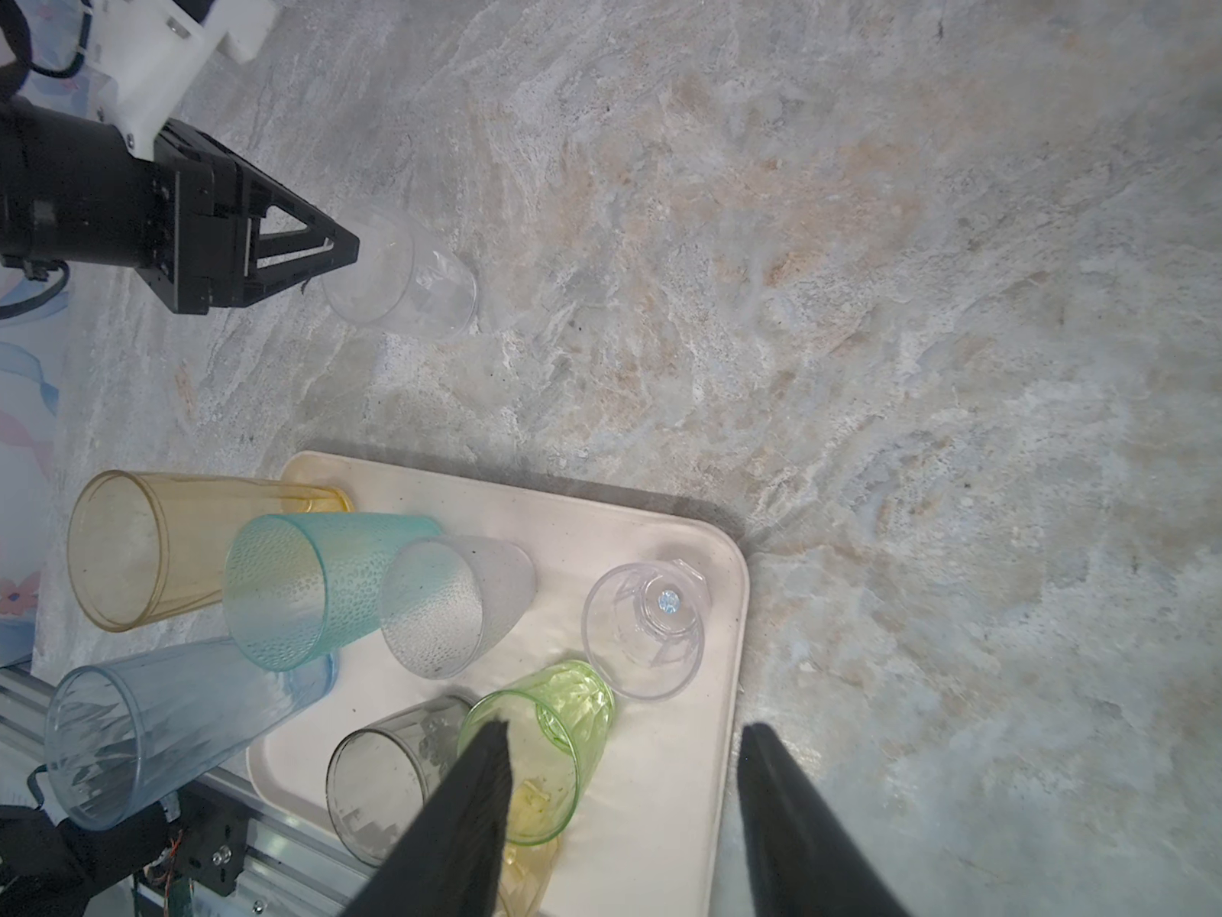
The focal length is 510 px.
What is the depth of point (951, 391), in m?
0.284
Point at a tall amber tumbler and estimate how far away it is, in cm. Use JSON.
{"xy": [152, 526], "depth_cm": 28.3}
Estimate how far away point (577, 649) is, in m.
0.350
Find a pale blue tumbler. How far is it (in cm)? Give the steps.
Pixel: (152, 714)
Edge pixels: (149, 652), (215, 765)
Size in the image = sqrt((215 - 149)^2 + (765 - 652)^2) = 131 px
True size ≈ 7.8 cm
Depth = focal length * true size / size in the image = 510 * 7.8 / 131 = 30.4 cm
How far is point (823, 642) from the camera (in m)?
0.303
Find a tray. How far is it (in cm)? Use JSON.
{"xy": [641, 838], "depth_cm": 33.2}
